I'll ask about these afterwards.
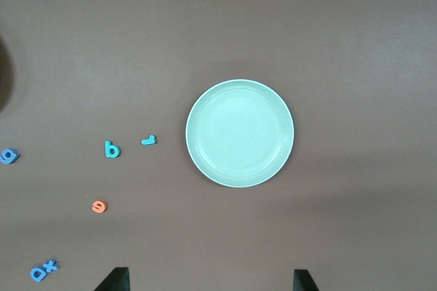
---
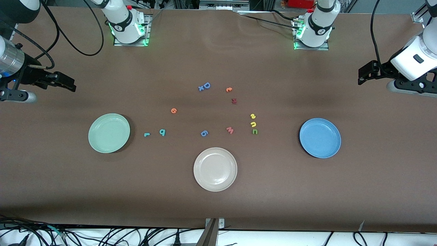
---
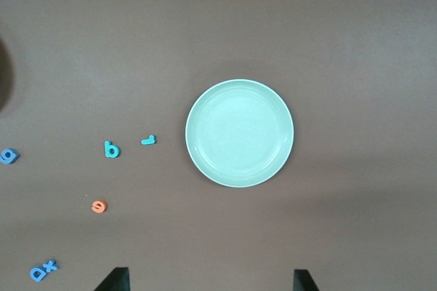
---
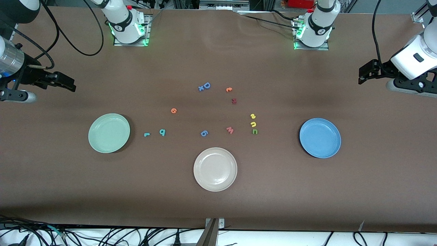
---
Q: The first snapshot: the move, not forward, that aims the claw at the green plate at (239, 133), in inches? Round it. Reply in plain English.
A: The gripper is lined up with the green plate at (239, 133) once it moves 1in to the right and 4in up.
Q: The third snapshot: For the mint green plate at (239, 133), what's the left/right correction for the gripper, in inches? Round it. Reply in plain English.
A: Measured sideways from the fingers, the position of the mint green plate at (239, 133) is 1in to the right.
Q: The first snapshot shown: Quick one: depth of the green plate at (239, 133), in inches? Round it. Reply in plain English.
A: The green plate at (239, 133) lies at roughly 21in from the camera.
